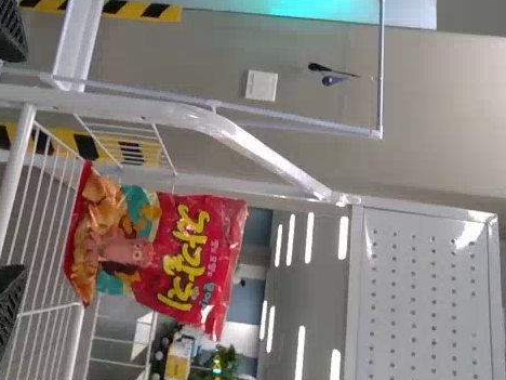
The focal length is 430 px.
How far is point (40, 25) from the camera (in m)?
1.824
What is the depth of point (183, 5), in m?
1.812
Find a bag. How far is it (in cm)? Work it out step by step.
Pixel: (162, 248)
Opposite edges: (70, 230), (233, 271)
Apparent span = √((233 − 70)² + (271 − 230)²) = 168 px
Actual span ≈ 20.3 cm
Depth = focal length × actual span ÷ apparent span = 430 × 20.3 ÷ 168 = 52.0 cm
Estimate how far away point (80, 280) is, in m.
0.489
